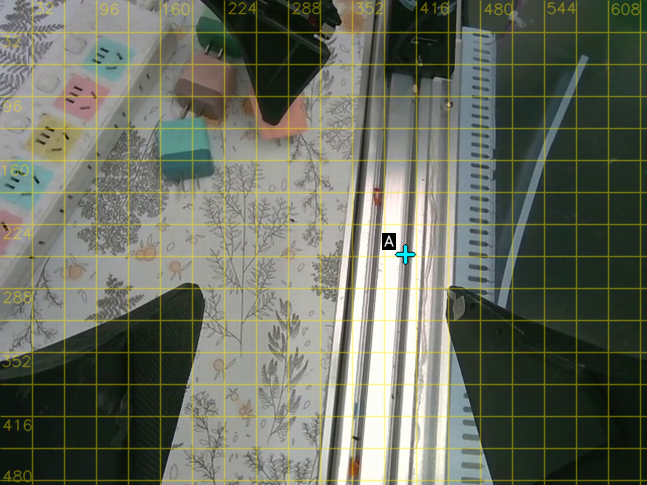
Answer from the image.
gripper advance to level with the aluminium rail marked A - 14.1 centimeters
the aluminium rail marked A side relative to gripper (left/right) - right
